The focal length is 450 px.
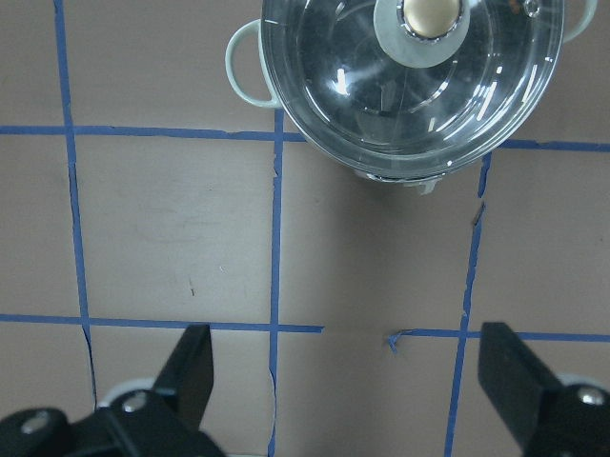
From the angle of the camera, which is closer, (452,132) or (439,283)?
(452,132)

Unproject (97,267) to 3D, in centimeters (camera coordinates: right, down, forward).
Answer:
(-26.3, 4.9, 54.5)

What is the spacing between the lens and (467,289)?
54.9 cm

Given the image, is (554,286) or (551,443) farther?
(554,286)

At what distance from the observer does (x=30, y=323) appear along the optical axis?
563 millimetres

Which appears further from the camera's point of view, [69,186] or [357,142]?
[69,186]

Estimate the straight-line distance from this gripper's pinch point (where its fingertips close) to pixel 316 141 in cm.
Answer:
24.2

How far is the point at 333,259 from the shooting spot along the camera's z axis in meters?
0.54

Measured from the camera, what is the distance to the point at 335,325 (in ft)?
1.84

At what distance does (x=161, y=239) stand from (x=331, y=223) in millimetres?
205

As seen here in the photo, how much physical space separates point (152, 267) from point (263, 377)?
201 mm

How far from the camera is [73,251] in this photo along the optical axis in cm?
54.1

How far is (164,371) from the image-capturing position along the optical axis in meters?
0.12

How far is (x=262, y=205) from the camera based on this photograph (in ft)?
1.73

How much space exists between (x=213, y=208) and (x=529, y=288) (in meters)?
0.40

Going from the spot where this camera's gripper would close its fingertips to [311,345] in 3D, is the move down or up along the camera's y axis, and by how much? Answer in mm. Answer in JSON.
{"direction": "down", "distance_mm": 112}

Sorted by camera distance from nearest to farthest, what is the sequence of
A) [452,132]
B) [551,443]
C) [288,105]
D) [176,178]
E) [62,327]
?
[551,443] → [288,105] → [452,132] → [176,178] → [62,327]

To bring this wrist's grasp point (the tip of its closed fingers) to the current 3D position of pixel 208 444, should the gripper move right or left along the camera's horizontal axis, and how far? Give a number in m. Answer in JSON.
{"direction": "left", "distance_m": 0.030}

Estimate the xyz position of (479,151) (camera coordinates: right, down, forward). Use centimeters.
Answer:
(14.0, -6.3, 37.3)

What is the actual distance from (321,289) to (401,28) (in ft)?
1.08

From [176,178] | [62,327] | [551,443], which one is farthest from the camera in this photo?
[62,327]

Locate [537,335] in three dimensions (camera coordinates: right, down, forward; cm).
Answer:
(28.3, 13.7, 56.3)

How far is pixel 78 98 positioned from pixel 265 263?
282 mm

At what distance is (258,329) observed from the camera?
564 millimetres

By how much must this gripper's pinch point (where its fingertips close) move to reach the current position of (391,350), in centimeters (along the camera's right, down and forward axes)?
(8.8, 11.9, 41.0)

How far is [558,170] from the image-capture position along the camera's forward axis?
515 mm

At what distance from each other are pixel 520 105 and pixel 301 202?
0.828 feet
